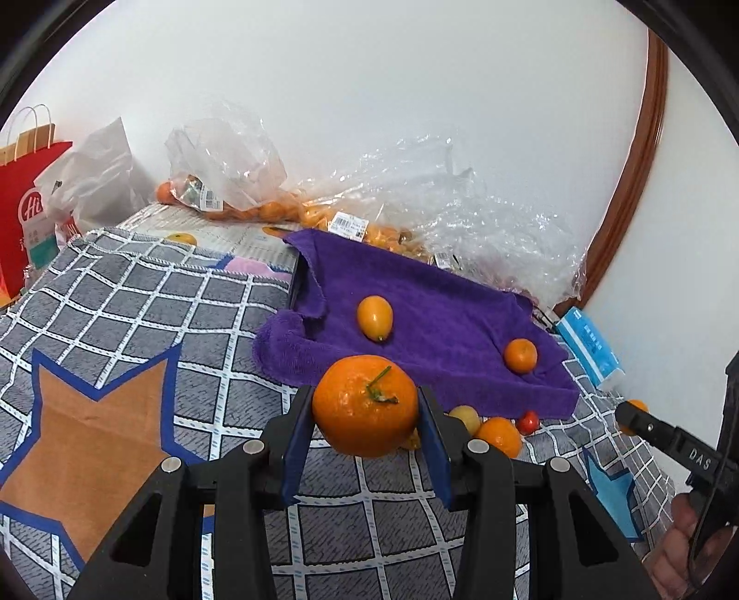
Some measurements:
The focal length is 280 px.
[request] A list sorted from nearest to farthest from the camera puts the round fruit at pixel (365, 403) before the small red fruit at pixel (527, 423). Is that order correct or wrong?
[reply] correct
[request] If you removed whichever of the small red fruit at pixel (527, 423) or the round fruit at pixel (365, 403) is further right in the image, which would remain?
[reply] the round fruit
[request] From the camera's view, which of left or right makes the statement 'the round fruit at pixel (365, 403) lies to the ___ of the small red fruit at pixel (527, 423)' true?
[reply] left
